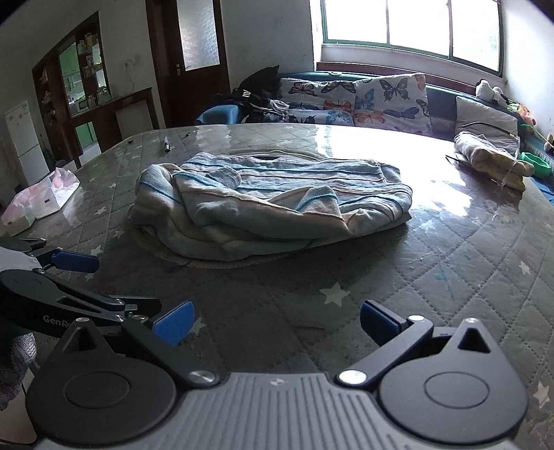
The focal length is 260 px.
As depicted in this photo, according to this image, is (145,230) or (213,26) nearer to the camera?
(145,230)

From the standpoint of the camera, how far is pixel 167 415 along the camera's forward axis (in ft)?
0.136

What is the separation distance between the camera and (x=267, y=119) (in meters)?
1.525

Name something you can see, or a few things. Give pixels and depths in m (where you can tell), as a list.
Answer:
- pen (166, 144): 0.556 m
- pink-white bag (42, 199)

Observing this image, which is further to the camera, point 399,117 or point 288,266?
point 399,117

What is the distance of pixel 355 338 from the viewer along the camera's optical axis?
176 millimetres

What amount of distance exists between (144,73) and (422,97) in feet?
8.860

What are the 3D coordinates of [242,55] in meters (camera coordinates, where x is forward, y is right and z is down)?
(1.817, -0.302, -1.607)

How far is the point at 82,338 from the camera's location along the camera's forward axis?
0.065m

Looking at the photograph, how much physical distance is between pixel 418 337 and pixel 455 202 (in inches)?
12.79

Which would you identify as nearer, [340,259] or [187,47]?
[340,259]

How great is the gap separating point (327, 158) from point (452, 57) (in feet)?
9.126

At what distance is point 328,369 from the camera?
16.0cm

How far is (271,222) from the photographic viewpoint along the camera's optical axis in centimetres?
21.9

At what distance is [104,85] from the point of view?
7.791 feet

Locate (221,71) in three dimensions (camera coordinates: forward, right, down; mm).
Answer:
(1973, -511, -1548)

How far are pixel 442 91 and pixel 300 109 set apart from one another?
1.141 m

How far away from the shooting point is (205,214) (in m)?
0.234
